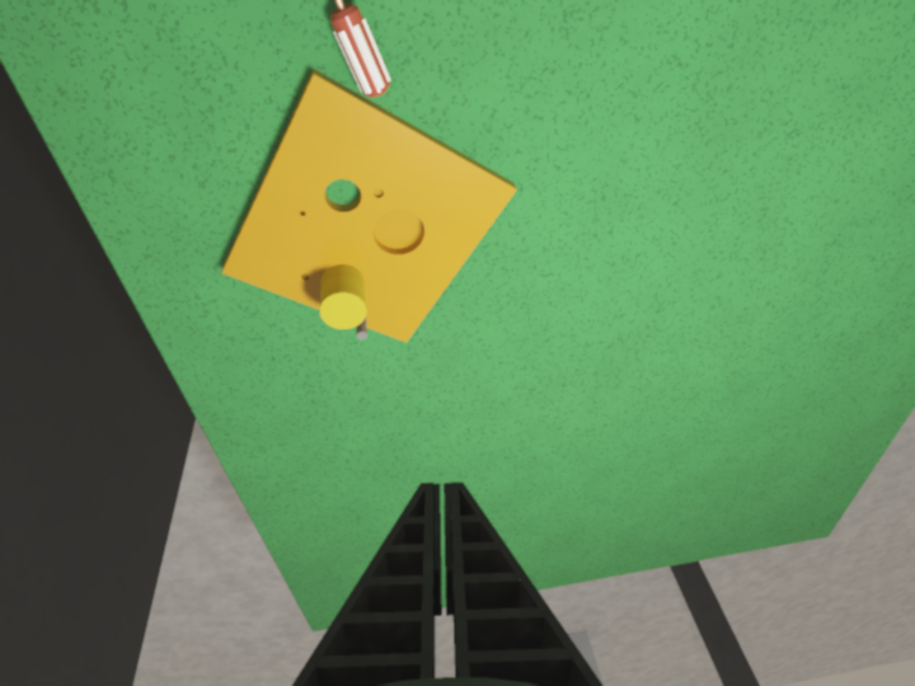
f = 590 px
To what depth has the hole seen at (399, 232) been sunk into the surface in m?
0.010

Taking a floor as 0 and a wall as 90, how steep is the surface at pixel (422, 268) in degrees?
0

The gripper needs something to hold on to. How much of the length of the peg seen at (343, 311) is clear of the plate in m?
0.041

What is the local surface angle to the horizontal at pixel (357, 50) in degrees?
6

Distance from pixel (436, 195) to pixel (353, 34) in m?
0.132

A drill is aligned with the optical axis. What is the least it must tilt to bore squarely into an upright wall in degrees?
48

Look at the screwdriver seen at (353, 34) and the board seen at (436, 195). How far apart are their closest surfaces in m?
0.005

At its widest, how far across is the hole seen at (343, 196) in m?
0.029

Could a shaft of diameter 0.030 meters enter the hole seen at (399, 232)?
yes

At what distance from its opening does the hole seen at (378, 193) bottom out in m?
0.004

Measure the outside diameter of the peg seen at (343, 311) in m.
0.038

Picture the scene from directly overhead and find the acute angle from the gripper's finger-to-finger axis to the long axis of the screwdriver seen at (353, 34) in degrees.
70

